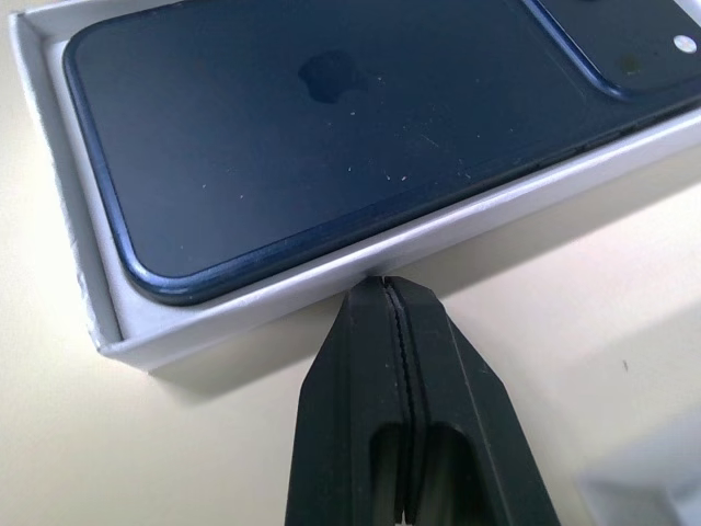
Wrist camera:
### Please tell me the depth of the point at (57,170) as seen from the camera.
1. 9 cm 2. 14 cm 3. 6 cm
1. 9 cm

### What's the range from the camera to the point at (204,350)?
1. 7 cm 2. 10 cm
2. 10 cm

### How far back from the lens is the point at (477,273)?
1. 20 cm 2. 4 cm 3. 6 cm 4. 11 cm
4. 11 cm

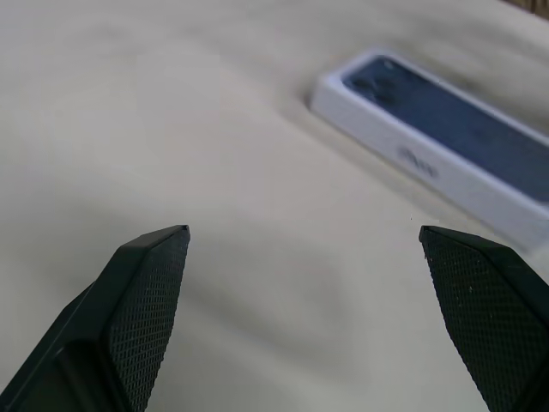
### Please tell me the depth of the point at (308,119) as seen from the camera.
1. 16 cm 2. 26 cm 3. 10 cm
2. 26 cm

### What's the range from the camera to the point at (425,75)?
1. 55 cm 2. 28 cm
2. 28 cm

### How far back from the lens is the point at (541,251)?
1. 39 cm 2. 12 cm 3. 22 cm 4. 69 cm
3. 22 cm

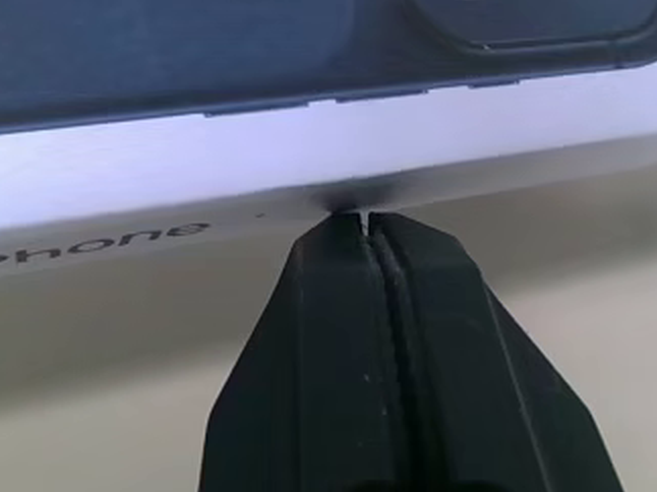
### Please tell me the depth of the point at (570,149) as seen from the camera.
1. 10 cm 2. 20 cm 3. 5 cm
1. 10 cm

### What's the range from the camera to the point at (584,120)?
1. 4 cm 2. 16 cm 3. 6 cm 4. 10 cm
4. 10 cm

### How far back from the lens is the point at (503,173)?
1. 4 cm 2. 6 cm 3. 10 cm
3. 10 cm

